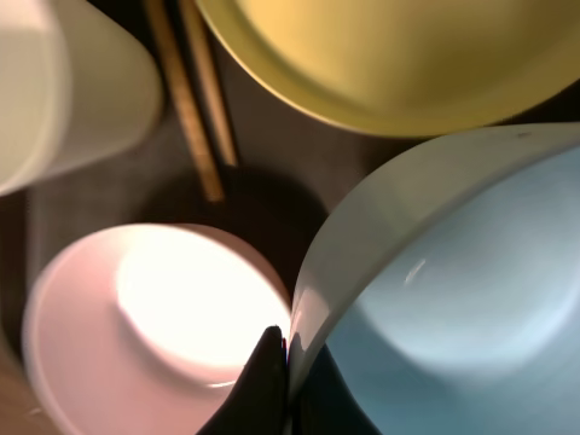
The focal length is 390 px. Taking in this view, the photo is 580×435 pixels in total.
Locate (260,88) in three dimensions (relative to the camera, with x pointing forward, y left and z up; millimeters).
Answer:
(180, 14, 59)

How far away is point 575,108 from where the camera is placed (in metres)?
0.167

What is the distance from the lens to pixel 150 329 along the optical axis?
0.701 feet

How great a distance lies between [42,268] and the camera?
8.53 inches

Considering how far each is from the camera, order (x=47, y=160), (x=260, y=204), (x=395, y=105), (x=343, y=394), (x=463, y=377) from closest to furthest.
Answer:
(x=343, y=394), (x=47, y=160), (x=463, y=377), (x=395, y=105), (x=260, y=204)

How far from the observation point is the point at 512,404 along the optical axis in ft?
0.448

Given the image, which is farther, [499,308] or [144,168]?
[144,168]

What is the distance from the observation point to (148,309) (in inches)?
8.32

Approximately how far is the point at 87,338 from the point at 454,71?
0.691 ft

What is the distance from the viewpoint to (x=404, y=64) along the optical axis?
17.0 centimetres

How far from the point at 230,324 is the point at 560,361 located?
0.471 feet

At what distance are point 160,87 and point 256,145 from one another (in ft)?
0.174

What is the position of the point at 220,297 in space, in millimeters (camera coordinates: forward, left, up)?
(204, 36, -42)

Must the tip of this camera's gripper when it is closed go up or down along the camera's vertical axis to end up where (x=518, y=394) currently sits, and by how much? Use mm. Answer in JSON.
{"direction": "down", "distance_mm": 28}

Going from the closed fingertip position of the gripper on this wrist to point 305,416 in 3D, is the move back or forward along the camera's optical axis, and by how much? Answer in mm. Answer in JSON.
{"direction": "back", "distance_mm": 36}

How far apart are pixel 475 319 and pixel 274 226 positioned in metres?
0.096

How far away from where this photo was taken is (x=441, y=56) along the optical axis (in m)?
0.167

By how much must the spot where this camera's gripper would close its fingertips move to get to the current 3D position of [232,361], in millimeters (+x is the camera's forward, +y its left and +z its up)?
(115, 30, -43)

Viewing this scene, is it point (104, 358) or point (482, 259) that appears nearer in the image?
point (482, 259)

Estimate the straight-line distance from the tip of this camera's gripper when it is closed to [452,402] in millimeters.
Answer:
81

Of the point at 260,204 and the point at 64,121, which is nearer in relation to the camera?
the point at 64,121

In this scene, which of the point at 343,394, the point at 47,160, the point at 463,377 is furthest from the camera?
the point at 463,377

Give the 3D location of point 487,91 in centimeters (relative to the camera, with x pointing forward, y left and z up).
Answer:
(16.4, -8.3, 5.3)

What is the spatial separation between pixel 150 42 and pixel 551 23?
0.174m

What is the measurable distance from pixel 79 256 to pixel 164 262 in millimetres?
49

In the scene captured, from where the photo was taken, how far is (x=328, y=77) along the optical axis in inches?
6.86

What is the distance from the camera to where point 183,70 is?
0.180 meters
